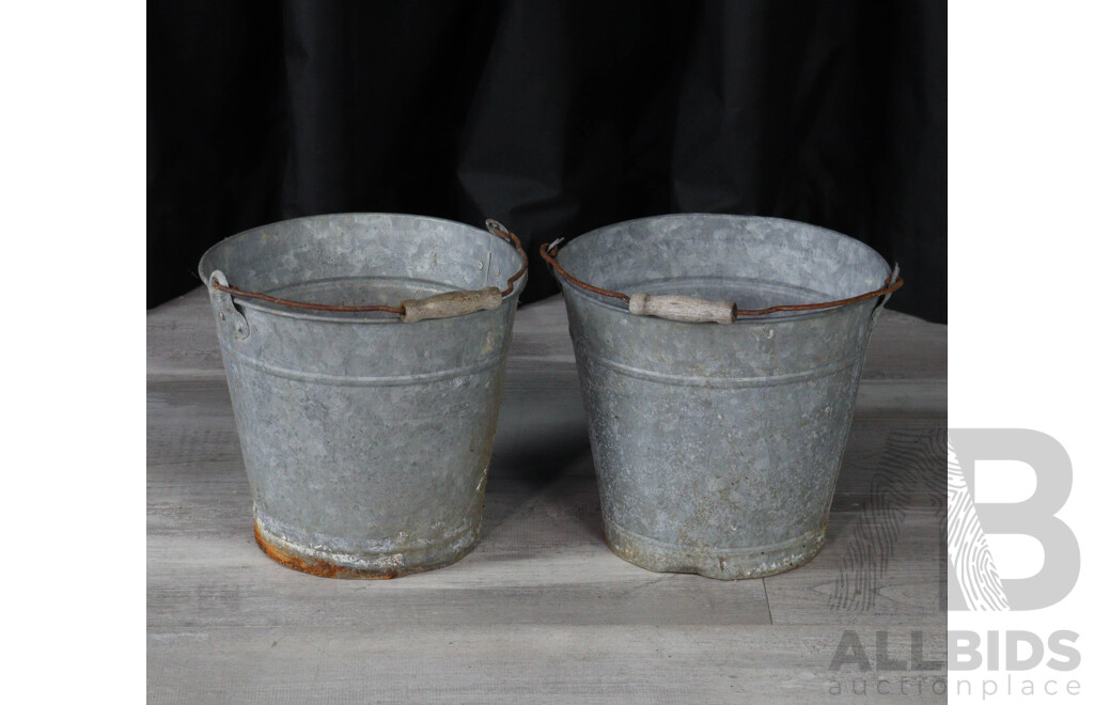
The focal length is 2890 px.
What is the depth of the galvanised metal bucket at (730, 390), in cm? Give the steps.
Opposite edges: (723, 214), (723, 580)
Real span: about 32.8 cm
Apparent span = 580 - 214 = 366 px
Distance from the camera = focal length * real span / apparent span = 2890 * 32.8 / 366 = 259.0 cm
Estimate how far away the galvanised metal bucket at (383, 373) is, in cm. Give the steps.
Opposite edges: (362, 213), (362, 578)
Real span: about 32.7 cm
Apparent span = 578 - 213 = 365 px
Distance from the camera = focal length * real span / apparent span = 2890 * 32.7 / 365 = 258.9 cm
